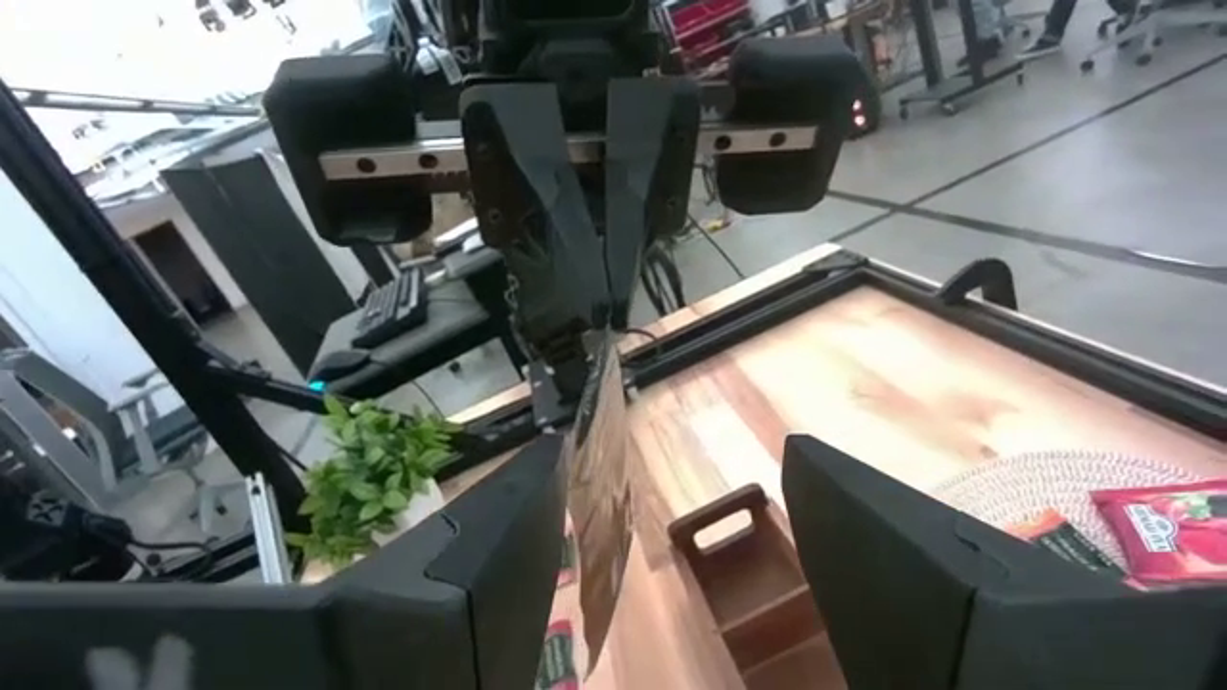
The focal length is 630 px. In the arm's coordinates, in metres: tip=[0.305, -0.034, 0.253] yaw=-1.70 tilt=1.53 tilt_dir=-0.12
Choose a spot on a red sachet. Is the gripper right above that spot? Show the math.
Red sachet: at (1164, 518)
Where the gripper would land: below the image
Gap right in the image ≈ 0.216 m
Gap up in the image ≈ 0.178 m
Image right, in the arm's axes = (cos(yaw), sin(yaw)) = (cos(-1.70), sin(-1.70)) = (-0.129, -0.992)
Image up, in the arm's axes = (-sin(yaw), cos(yaw)) = (0.992, -0.129)
Move = gap right × image right + gap up × image up = 0.216 × (-0.129, -0.992) + 0.178 × (0.992, -0.129) = (0.149, -0.237) m
New position = tip + move = (0.305, -0.034) + (0.149, -0.237) = (0.454, -0.271) m
Length of the move = √(0.149² + (-0.237)²) = 0.280 m
Lined up (within 0.02 m)? 0.280 ≥ 0.02, so no
